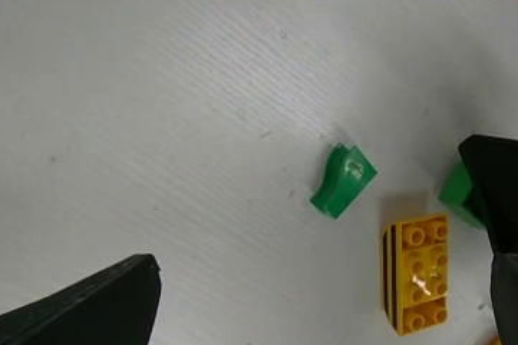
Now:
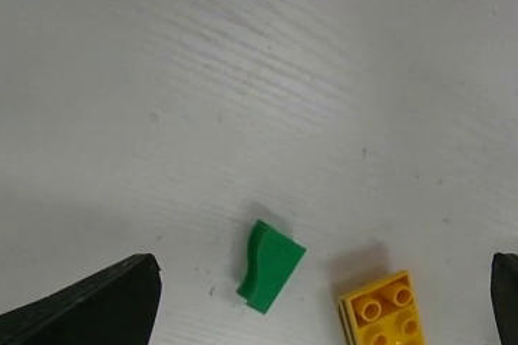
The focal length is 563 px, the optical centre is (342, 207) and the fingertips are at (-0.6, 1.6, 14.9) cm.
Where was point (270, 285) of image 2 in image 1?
[342, 198]
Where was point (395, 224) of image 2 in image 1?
[439, 174]
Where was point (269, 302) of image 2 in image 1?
[339, 212]
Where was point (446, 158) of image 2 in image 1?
[486, 132]
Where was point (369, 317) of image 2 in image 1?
[414, 241]
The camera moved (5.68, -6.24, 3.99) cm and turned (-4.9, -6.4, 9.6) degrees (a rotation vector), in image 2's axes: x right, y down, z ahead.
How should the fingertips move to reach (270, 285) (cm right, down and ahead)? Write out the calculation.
Match in image 1: (342, 198)
Lens distortion: small
With the camera's turn undone = (342, 198) rotated by (4.9, 6.4, -9.6) degrees = (399, 144)
Shift in y = 144 − 285 = -141 px
Pixels from centre = 144 − 207 = -63 px
Depth = (focal length × move down − pixels from centre × move ahead) ÷ shift = (563 × (-6.24) − (-63) × 3.99) ÷ (-141) = (-3513.12 − (-251.37)) ÷ (-141) = -3261.75 ÷ (-141) = 23.1 cm
Right of the camera = (x − centre x) × depth ÷ focal length = (270 − 342) × 23.1 ÷ 563 = -3.0 cm
Down from the camera = (y − centre y) × depth ÷ focal length = (285 − 207) × 23.1 ÷ 563 = 3.2 cm
From the fingertips = (right, down, depth) − fingertips = (-3.0, 3.2, 23.1) − (-0.6, 1.6, 14.9) = (-2.4, 1.6, 8.2) cm
Is that point where the fingertips would close? no
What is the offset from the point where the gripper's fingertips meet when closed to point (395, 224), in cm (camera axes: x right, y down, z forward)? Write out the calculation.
Match in image 1: (439, 174)
Lens distortion: small
With the camera's turn undone = (439, 174) rotated by (4.9, 6.4, -9.6) degrees = (495, 102)
Shift in y = 102 − 224 = -122 px
Pixels from centre = 102 − 207 = -105 px
Depth = (focal length × move down − pixels from centre × move ahead) ÷ shift = (563 × (-6.24) − (-105) × 3.99) ÷ (-122) = (-3513.12 − (-418.95)) ÷ (-122) = -3094.17 ÷ (-122) = 25.4 cm
Right of the camera = (x − centre x) × depth ÷ focal length = (395 − 342) × 25.4 ÷ 563 = 2.4 cm
Down from the camera = (y − centre y) × depth ÷ focal length = (224 − 207) × 25.4 ÷ 563 = 0.8 cm
From the fingertips = (right, down, depth) − fingertips = (2.4, 0.8, 25.4) − (-0.6, 1.6, 14.9) = (3.0, -0.8, 10.5) cm
Is that point where the fingertips would close? no
